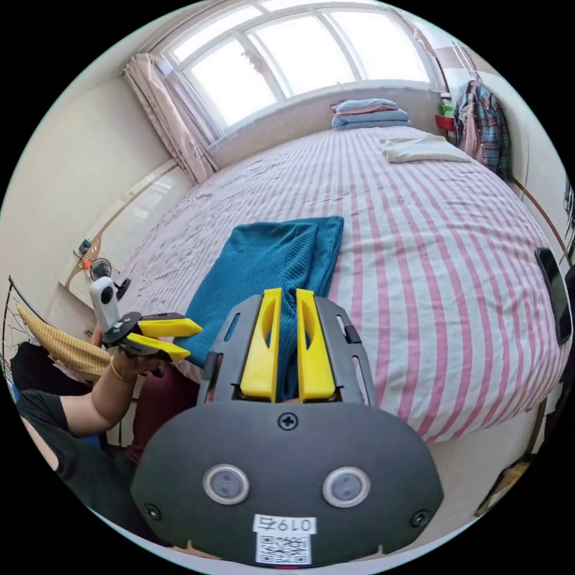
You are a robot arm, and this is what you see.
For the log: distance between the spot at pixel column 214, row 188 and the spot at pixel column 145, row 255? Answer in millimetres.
Approx. 810 mm.
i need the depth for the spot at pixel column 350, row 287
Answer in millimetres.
Approx. 254 mm.
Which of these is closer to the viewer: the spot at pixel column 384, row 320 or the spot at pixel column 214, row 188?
The spot at pixel column 384, row 320.
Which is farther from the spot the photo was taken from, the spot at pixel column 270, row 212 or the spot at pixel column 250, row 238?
The spot at pixel column 270, row 212.
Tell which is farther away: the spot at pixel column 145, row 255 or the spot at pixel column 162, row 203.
The spot at pixel column 162, row 203.
